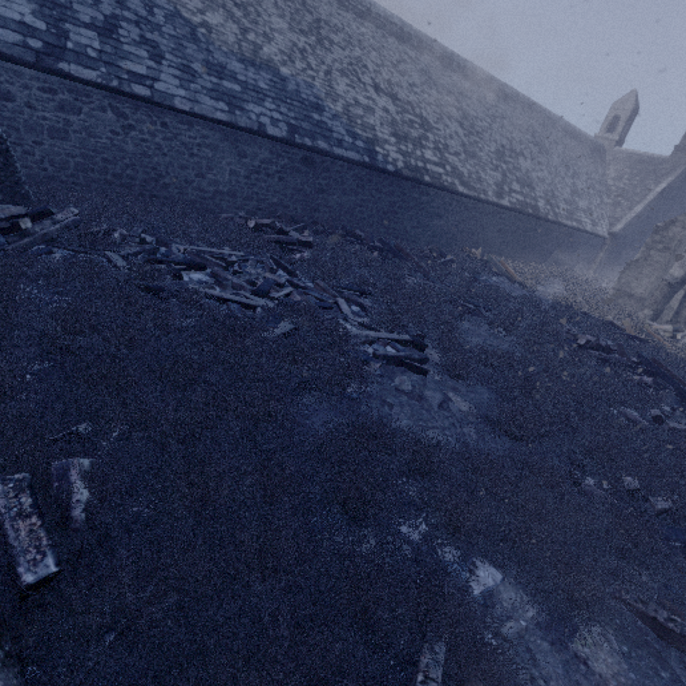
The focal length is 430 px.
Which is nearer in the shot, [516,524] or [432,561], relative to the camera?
[432,561]

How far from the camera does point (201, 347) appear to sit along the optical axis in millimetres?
5823

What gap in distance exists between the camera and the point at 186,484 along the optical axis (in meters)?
3.62

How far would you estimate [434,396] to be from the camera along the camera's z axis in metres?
6.90

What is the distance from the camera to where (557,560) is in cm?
420

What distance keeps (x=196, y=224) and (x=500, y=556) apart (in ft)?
35.2

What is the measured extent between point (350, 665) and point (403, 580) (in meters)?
0.90

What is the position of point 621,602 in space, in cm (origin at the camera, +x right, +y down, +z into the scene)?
(248, 231, 385)

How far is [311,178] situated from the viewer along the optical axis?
14.2m

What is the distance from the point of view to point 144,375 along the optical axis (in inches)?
185

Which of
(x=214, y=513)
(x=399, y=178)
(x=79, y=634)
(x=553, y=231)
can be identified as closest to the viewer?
(x=79, y=634)

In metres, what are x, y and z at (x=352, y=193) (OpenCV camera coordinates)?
(0.35, -5.45, 15.35)

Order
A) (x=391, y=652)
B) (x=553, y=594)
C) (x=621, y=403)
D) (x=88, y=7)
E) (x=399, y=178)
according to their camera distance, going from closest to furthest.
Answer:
(x=391, y=652)
(x=553, y=594)
(x=621, y=403)
(x=88, y=7)
(x=399, y=178)

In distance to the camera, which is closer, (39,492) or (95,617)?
(95,617)

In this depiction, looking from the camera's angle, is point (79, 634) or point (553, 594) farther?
point (553, 594)

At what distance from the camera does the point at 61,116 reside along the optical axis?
9830 millimetres

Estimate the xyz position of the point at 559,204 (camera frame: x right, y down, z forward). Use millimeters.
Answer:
(12374, -8009, 24300)

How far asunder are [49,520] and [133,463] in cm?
69

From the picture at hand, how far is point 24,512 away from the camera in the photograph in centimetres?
291

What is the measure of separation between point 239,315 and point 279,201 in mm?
8033

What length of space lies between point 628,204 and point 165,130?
1197 inches

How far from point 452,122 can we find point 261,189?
1147cm

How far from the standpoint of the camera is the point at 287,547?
134 inches
